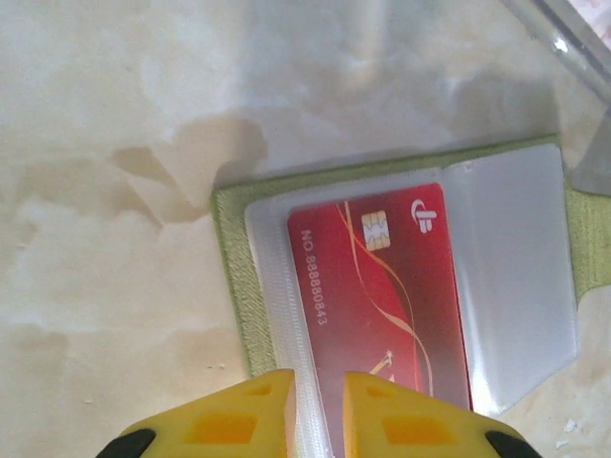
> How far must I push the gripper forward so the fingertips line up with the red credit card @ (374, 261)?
3.5 centimeters
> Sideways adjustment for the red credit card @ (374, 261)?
1.6 centimeters right
